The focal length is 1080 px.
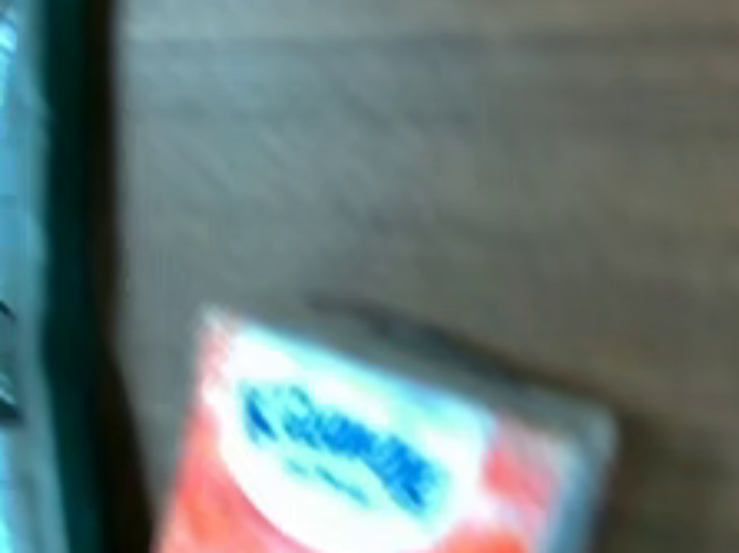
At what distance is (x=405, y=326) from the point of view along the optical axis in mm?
164

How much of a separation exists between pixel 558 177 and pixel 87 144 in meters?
0.080

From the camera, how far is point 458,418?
13.6 centimetres

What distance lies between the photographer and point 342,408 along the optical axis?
0.460 feet

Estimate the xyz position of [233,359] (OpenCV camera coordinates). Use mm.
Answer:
(-19, 11, 147)

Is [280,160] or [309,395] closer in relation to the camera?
[309,395]

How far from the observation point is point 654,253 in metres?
0.150

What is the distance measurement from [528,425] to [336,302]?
1.72 inches

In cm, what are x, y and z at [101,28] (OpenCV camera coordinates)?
(-4.6, -4.2, 17.8)

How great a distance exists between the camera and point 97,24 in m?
0.179

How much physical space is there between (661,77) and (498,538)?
0.063m

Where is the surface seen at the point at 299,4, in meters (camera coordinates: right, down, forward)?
(-0.011, -0.042, 0.164)

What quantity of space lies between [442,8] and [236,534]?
8.0 centimetres

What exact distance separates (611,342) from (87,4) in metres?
0.101

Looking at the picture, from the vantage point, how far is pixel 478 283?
0.522 feet

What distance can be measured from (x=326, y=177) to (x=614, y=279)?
0.147ft

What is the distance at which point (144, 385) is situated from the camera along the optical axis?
0.183 metres

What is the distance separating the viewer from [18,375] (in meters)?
0.174

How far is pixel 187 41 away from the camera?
6.80 inches

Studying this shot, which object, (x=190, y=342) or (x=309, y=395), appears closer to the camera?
(x=309, y=395)
